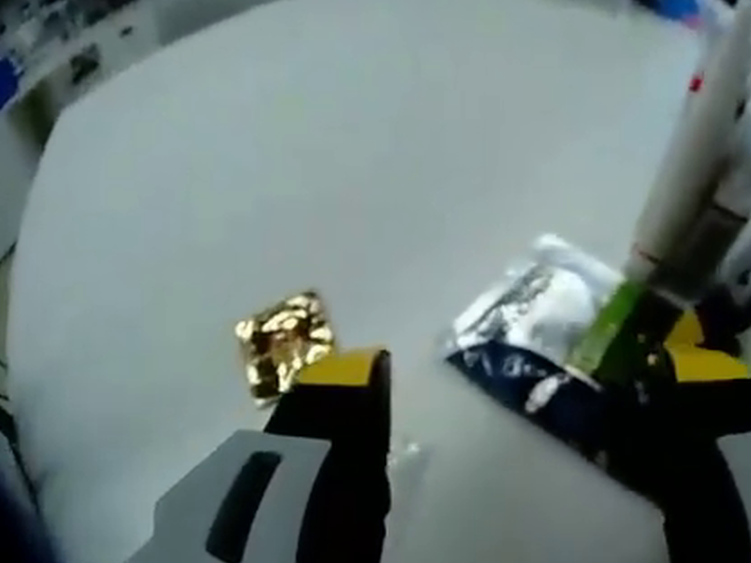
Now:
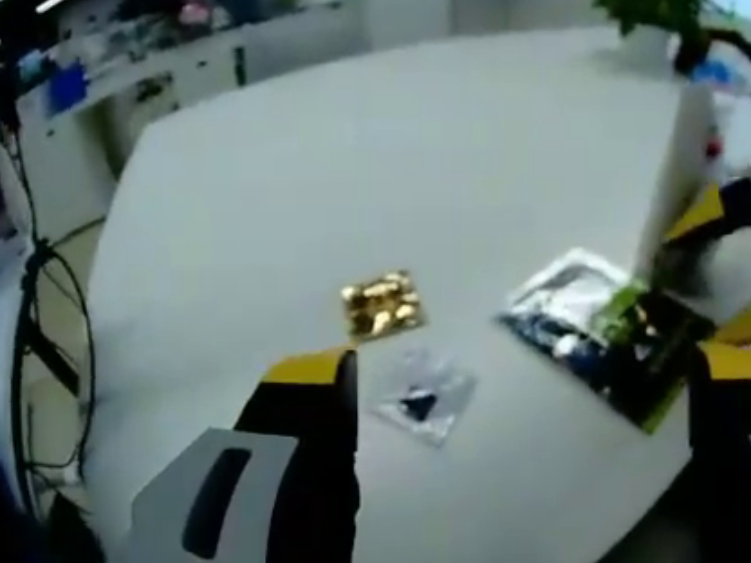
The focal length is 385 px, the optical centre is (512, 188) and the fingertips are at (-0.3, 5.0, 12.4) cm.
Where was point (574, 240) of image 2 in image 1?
[537, 229]
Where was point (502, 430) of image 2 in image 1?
[469, 524]
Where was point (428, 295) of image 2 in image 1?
[346, 326]
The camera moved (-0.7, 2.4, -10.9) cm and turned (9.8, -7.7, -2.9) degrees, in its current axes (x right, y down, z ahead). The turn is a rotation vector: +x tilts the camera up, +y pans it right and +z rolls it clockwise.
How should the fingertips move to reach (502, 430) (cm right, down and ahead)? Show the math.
In image 1: (469, 524)
Lens distortion: too large to triangulate
Depth ≈ 21.2 cm
Right of the camera ≈ -0.6 cm
Down from the camera ≈ 15.6 cm
Offset = (right, down, depth) - fingertips = (-0.6, 15.6, 21.2) - (-0.3, 5.0, 12.4) = (-0.3, 10.6, 8.8) cm
Would the fingertips close on that exact spot? no
